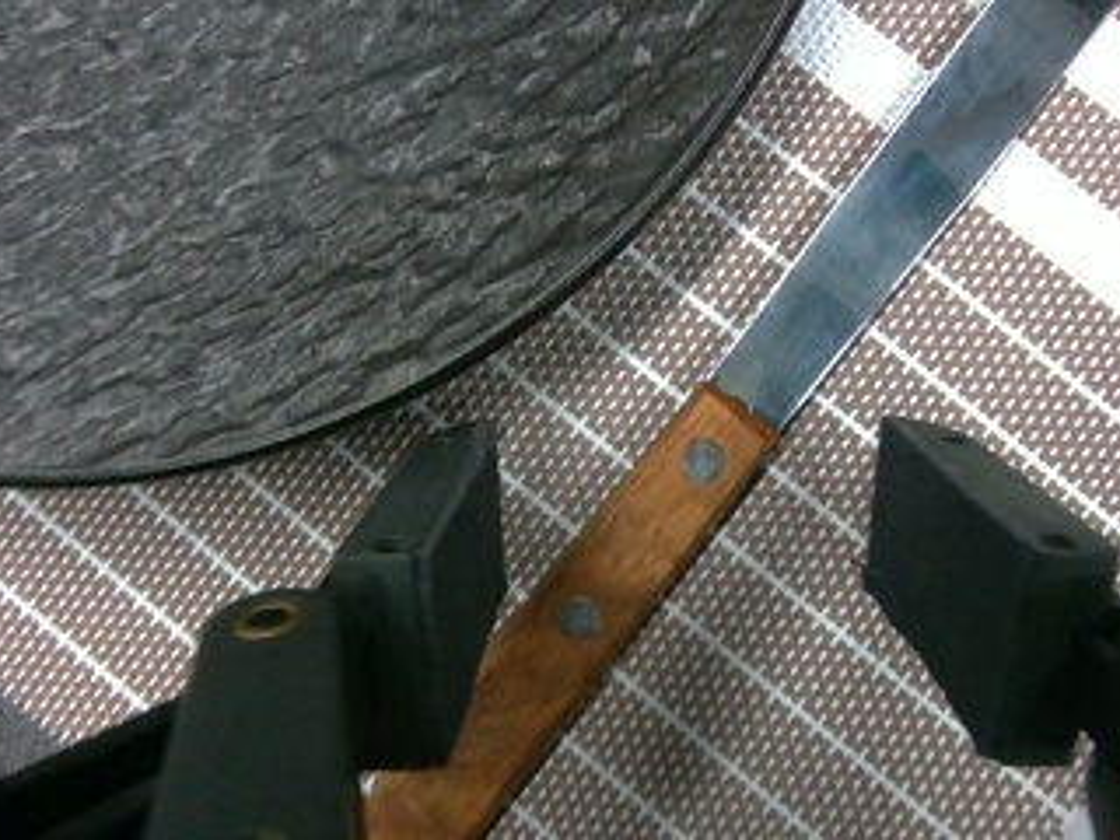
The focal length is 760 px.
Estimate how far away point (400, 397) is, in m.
0.093
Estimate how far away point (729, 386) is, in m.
0.106
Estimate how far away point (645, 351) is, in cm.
11.1
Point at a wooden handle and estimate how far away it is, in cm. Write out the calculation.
Pixel: (607, 586)
Opposite edges: (532, 600), (612, 663)
Apparent span = sqrt((612 - 532)^2 + (663 - 600)^2) = 102 px
True span: about 1.4 cm
Depth = focal length * true span / apparent span = 760 * 1.4 / 102 = 10.4 cm
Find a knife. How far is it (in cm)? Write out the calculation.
Pixel: (565, 635)
Opposite edges: (702, 387), (776, 445)
Apparent span = sqrt((776 - 702)^2 + (445 - 387)^2) = 94 px
True span: about 1.3 cm
Depth = focal length * true span / apparent span = 760 * 1.3 / 94 = 10.5 cm
